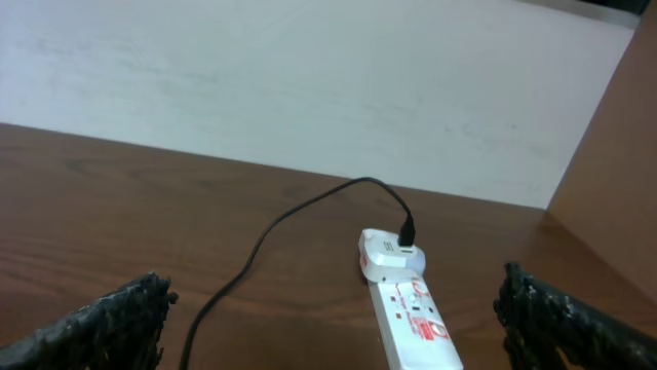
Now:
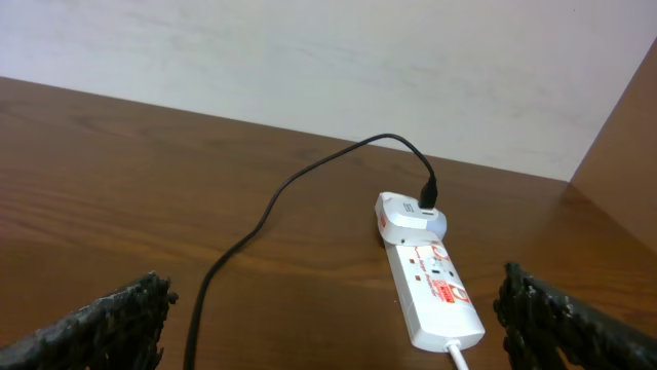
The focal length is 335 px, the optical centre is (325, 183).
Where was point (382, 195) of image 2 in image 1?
[365, 233]
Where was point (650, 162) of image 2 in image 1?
[615, 192]
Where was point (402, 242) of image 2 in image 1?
[384, 279]
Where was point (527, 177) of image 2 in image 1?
[505, 206]
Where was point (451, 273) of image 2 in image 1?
[430, 310]
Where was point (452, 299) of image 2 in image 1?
[431, 336]
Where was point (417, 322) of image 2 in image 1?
[398, 360]
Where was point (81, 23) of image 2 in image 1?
[74, 71]
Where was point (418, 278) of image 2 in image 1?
[399, 315]
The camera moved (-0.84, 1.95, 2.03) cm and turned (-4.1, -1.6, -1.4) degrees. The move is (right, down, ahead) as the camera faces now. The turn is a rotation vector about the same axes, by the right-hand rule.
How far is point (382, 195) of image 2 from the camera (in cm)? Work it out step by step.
Match in image 1: (365, 233)
Lens distortion: small
Without the rotation = (365, 233) rotated by (4.1, 1.6, 1.4) degrees = (373, 210)
Parallax in y = 210 − 195 = 15 px
Pixels from centre = 210 − 183 = 27 px
Depth = (focal length × move down − pixels from centre × move ahead) ÷ parallax = (335 × 1.95 − 27 × 2.03) ÷ 15 = (653.25 − 54.81) ÷ 15 = 598.44 ÷ 15 = 39.9 cm
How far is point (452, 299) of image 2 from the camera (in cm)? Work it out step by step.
Match in image 1: (431, 336)
Lens distortion: small
Without the rotation = (431, 336) rotated by (4.1, 1.6, 1.4) degrees = (435, 312)
Parallax in x = 435 − 452 = -17 px
Pixels from centre = 435 − 325 = 110 px
Depth = (focal length × move right − pixels from centre × move ahead) ÷ parallax = (335 × (-0.84) − 110 × 2.03) ÷ (-17) = (-281.4 − 223.3) ÷ (-17) = -504.7 ÷ (-17) = 29.7 cm
